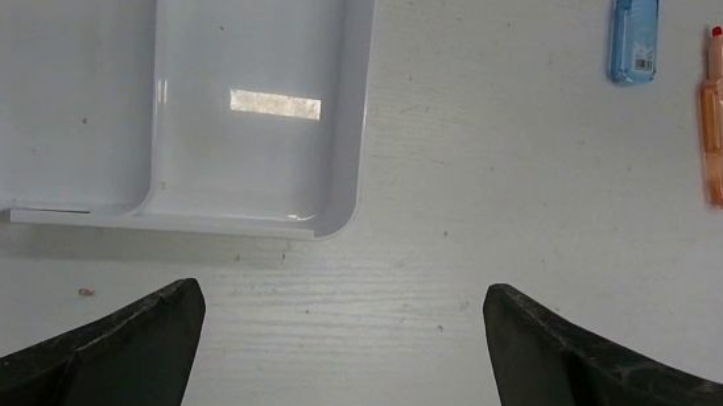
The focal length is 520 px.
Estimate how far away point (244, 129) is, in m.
0.249
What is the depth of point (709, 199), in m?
0.349
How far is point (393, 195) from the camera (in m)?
0.280
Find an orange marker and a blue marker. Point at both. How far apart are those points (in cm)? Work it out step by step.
Orange marker: at (722, 106), depth: about 32.6 cm
Blue marker: at (631, 52), depth: about 29.8 cm
Gap in the image plane: about 7.7 cm
Depth gap = 32.6 - 29.8 = 2.8 cm
Distance = sqrt(gap in the image plane^2 + depth gap^2) = sqrt(7.7^2 + 2.8^2) = 8.2 cm
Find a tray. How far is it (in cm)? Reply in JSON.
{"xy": [162, 69], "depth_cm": 23.2}
